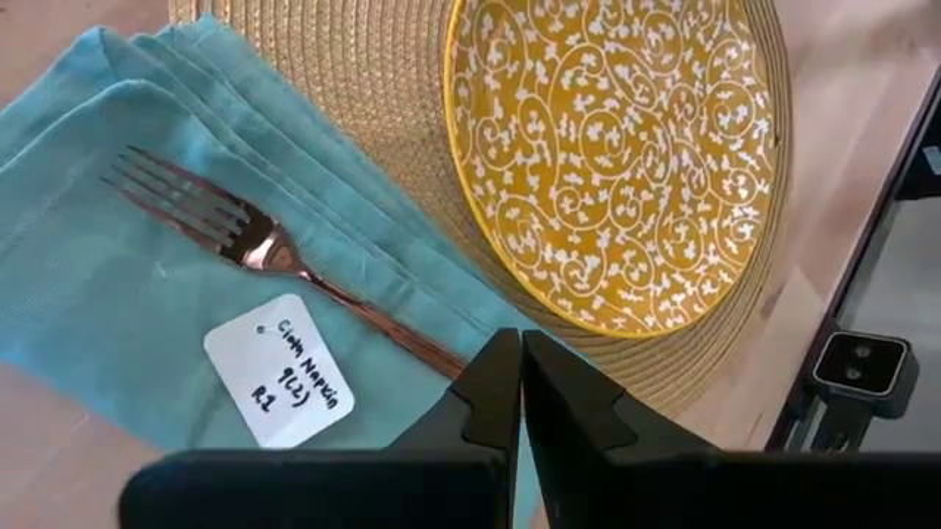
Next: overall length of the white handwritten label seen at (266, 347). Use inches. 2.0 in.
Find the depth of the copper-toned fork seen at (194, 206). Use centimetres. 16.2 cm.
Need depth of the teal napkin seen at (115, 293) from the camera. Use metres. 0.151 m.
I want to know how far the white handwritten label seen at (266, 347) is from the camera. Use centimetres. 17.2 cm.
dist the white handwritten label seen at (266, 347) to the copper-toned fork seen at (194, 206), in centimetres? 5.5 cm.
